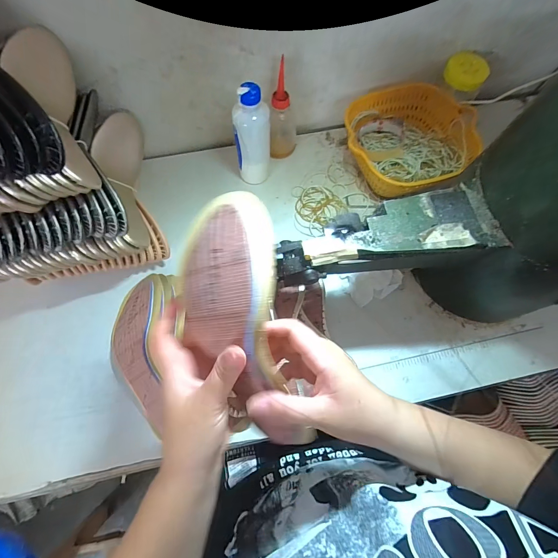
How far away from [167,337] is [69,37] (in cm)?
41.1

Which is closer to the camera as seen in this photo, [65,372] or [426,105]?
[65,372]

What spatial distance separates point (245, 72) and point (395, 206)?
33.1 centimetres

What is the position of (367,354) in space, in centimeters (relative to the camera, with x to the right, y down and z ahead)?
(14.1, 11.9, 48.7)

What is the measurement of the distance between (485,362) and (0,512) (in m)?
1.458

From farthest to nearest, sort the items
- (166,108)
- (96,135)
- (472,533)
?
(166,108) > (96,135) > (472,533)

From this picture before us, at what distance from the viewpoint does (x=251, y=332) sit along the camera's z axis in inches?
9.76

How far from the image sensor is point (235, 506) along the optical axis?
0.471 m

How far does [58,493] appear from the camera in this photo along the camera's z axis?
3.439 feet

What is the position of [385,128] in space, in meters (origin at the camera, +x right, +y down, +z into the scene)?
(0.186, -0.264, 0.537)

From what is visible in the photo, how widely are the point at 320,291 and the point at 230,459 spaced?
0.956 feet

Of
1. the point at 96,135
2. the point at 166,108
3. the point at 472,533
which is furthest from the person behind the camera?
the point at 166,108

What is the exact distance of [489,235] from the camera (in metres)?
0.338

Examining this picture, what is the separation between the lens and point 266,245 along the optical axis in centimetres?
24.5

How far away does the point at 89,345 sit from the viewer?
477 millimetres

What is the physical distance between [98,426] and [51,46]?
1.626 ft

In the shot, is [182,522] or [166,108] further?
[166,108]

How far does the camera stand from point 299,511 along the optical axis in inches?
11.85

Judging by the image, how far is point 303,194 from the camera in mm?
563

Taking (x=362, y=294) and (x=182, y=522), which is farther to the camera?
(x=362, y=294)

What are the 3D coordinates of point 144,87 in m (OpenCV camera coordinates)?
(-0.209, -0.298, 0.477)

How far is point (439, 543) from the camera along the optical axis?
0.206 m

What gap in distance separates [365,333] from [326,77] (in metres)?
0.442
